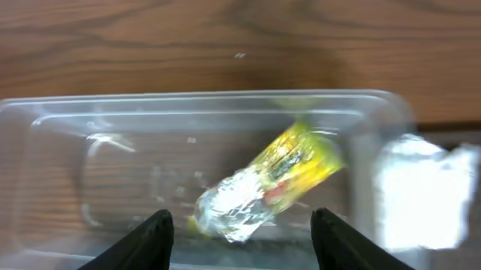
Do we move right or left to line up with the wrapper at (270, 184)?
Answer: right
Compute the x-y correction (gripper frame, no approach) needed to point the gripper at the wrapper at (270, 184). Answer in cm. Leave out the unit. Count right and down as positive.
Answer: [2.5, 5.8]
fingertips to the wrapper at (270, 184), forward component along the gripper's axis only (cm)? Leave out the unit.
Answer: 9.9
